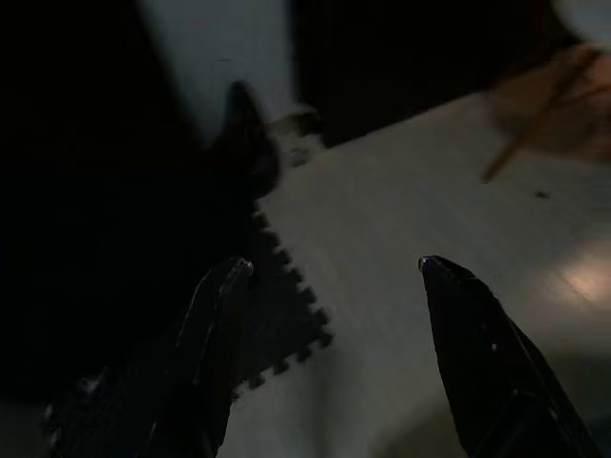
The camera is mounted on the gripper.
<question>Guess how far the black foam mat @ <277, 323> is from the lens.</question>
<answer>The camera is 87 cm from the black foam mat @ <277, 323>.</answer>
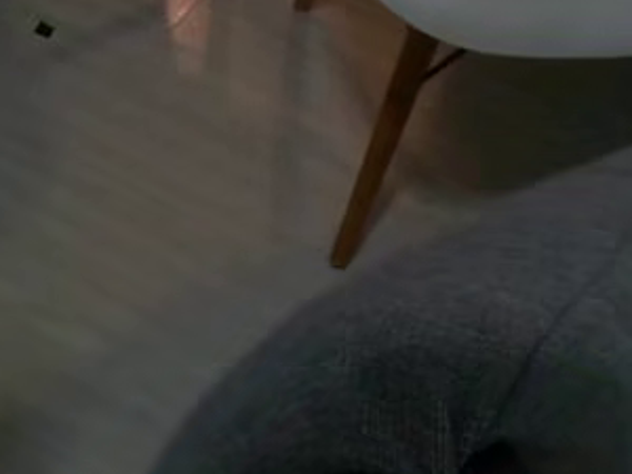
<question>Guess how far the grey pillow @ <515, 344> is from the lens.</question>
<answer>The camera is 10 cm from the grey pillow @ <515, 344>.</answer>
